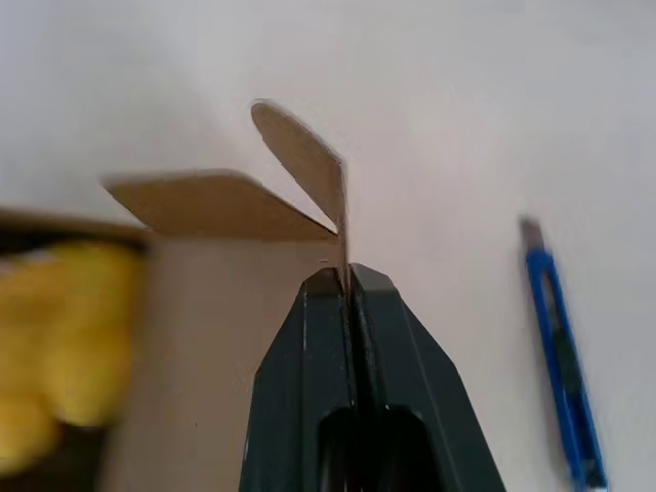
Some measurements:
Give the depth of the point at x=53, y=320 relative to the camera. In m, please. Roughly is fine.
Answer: 0.16 m
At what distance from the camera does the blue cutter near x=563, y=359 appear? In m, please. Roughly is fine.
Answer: 0.18 m
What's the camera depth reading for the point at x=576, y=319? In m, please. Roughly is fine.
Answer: 0.19 m
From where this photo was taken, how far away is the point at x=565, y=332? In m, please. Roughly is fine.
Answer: 0.19 m
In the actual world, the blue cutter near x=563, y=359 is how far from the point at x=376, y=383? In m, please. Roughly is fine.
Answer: 0.17 m
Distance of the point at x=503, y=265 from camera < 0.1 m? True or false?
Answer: False
